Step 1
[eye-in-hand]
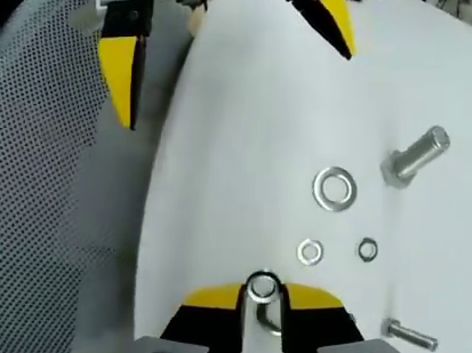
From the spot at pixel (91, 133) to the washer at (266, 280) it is 15.9cm.
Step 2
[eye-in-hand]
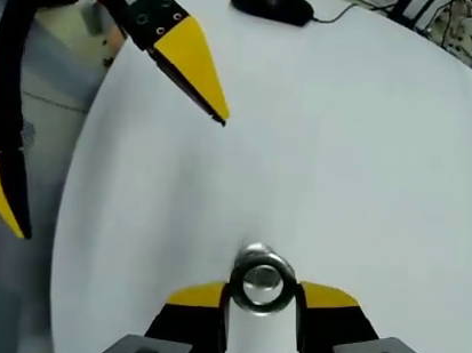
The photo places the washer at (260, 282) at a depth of 13.6cm.
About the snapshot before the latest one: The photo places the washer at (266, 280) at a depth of 12.8cm.
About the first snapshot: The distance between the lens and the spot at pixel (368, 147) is 18.5cm.
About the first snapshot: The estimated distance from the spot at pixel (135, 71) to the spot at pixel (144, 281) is 14.6cm.
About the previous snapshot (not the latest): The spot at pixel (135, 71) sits 10.4cm from the camera.
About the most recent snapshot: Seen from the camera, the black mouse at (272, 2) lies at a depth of 24.9cm.
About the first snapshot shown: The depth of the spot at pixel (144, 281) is 16.5cm.
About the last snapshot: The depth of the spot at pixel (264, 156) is 22.0cm.
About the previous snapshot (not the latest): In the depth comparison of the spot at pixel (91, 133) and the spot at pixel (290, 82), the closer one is the spot at pixel (91, 133).
